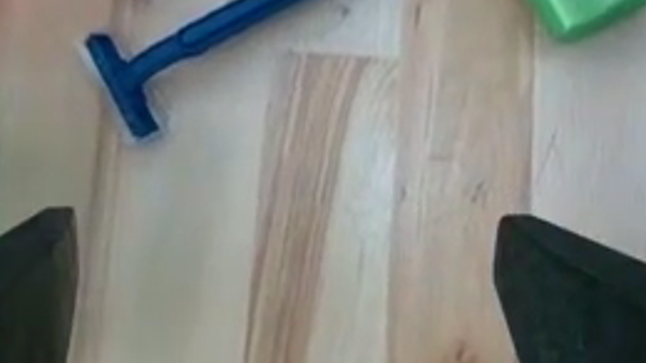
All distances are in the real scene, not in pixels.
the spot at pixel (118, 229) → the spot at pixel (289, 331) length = 6.5 cm
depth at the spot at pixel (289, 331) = 26.4 cm
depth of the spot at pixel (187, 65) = 27.2 cm
